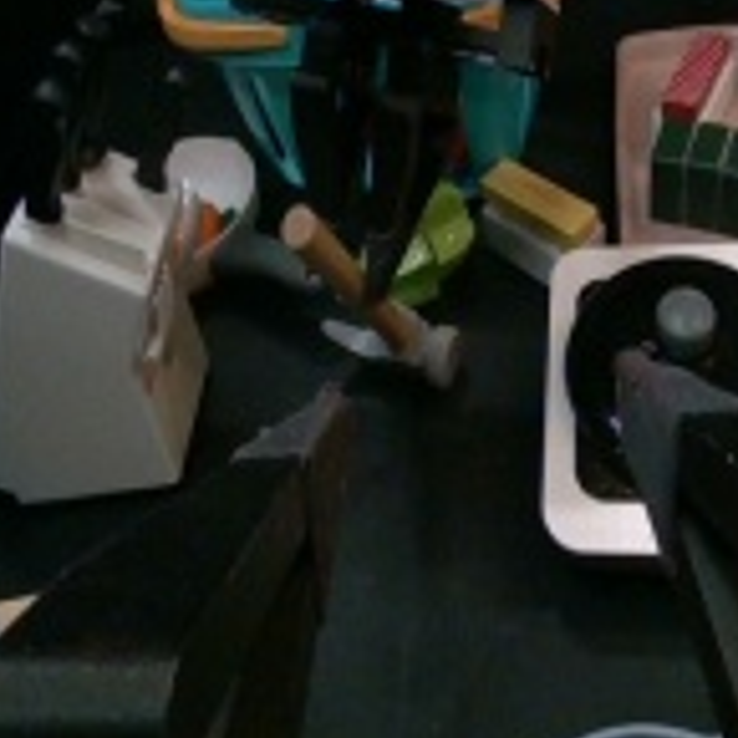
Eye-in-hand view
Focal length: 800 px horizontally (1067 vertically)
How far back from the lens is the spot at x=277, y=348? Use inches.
Close to 20.1 in.
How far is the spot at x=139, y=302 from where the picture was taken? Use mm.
Maybe 413 mm.
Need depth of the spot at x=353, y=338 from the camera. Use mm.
Looks like 500 mm.
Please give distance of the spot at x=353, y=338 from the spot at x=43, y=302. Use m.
Somewhere around 0.173 m.
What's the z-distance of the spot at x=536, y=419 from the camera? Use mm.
I'd say 438 mm.
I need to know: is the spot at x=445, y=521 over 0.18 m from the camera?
Yes
